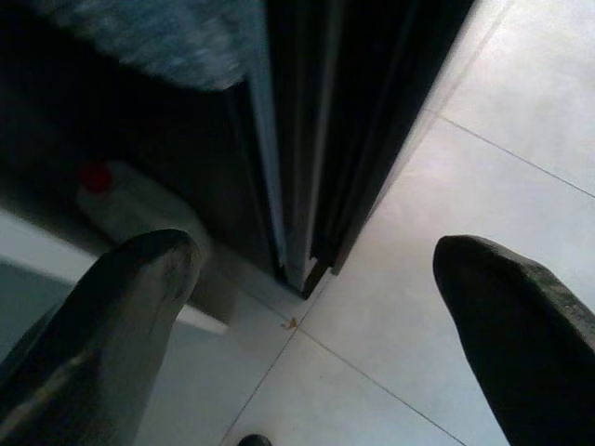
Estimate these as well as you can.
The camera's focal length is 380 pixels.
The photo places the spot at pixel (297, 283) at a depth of 68 centimeters.
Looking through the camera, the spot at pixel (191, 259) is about 10 centimeters away.
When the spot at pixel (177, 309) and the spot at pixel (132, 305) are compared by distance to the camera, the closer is the spot at pixel (132, 305).
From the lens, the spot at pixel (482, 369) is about 8 centimeters away.
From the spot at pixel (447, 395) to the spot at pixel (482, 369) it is 69 centimeters.
